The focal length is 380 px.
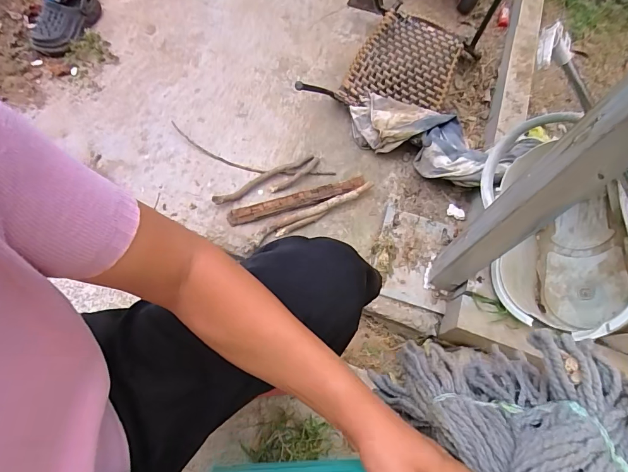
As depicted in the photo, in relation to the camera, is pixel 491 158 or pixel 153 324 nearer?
pixel 153 324

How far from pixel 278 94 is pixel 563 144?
801mm

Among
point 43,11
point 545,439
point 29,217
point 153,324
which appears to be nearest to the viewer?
point 29,217

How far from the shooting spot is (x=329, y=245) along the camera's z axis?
0.41m

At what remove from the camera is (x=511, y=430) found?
319mm

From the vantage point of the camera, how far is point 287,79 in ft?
3.77

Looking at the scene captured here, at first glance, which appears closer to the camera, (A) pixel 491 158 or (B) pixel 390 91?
(A) pixel 491 158

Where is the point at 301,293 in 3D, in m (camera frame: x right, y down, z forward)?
(-0.012, 0.058, 0.376)

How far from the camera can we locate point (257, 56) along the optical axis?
120.4 cm

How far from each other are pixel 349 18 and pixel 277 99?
431 mm

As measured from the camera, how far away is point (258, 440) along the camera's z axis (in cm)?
71.2

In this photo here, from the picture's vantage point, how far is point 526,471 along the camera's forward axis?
27.4 centimetres

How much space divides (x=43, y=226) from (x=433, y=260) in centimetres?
81.3

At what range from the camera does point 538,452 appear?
27.9 centimetres

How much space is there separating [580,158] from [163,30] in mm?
1263

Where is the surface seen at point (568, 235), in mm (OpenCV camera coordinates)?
(632, -2, 936)

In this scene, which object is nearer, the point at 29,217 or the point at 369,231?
the point at 29,217

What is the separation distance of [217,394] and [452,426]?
0.23 meters

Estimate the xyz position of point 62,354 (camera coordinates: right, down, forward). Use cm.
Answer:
(-19.2, 9.0, 28.8)

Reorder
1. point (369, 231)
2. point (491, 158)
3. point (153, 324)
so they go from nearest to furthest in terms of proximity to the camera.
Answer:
point (153, 324) < point (491, 158) < point (369, 231)

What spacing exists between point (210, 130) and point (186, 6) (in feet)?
1.95

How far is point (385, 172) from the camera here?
102.2cm

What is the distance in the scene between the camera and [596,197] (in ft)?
2.97
